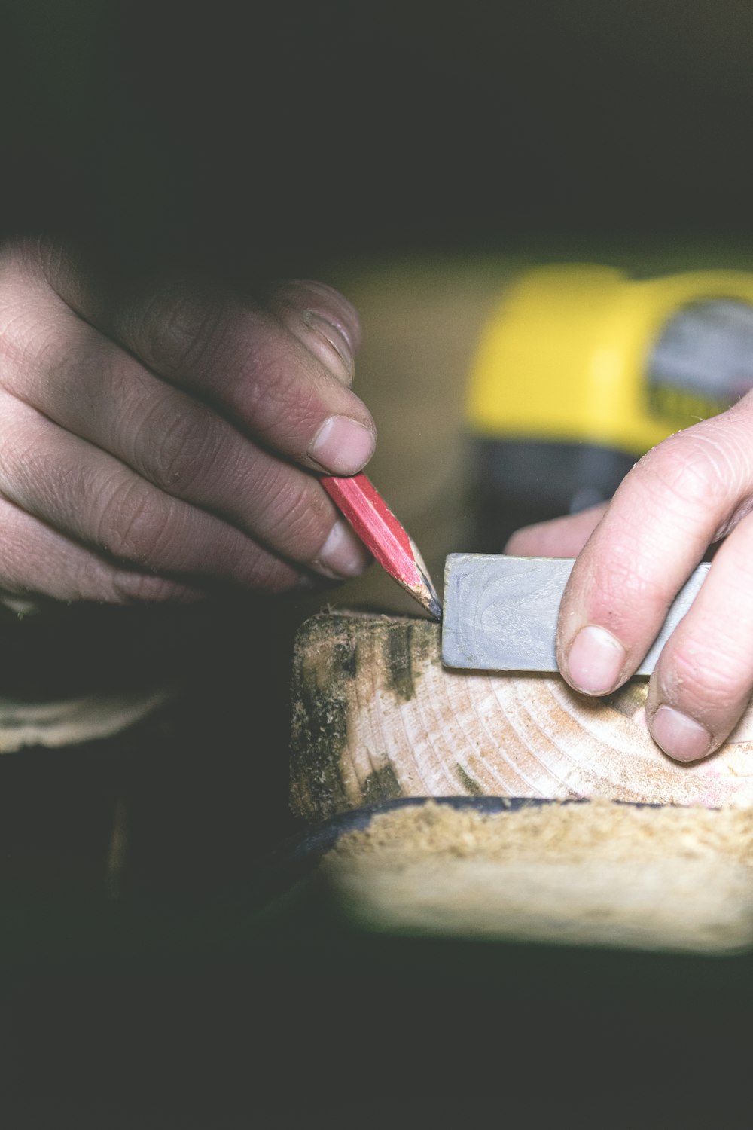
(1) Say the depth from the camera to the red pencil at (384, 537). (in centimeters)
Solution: around 21.7 centimetres
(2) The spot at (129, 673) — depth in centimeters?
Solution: around 29.0 centimetres
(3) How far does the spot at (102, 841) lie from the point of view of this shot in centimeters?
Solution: around 27.2 centimetres
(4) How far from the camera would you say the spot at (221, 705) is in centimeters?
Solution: around 30.7 centimetres
